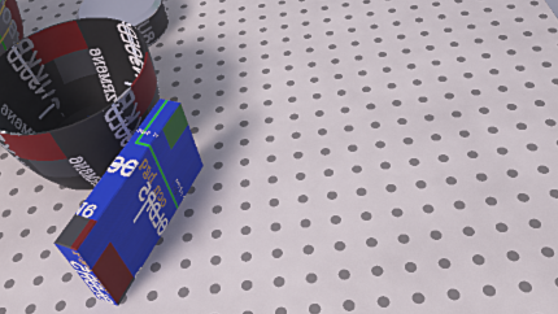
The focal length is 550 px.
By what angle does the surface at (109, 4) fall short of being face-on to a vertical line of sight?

0 degrees.

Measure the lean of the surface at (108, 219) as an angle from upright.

1 degree.

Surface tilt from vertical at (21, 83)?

7 degrees.

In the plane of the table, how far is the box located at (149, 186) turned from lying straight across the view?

68 degrees.

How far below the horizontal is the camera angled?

49 degrees.

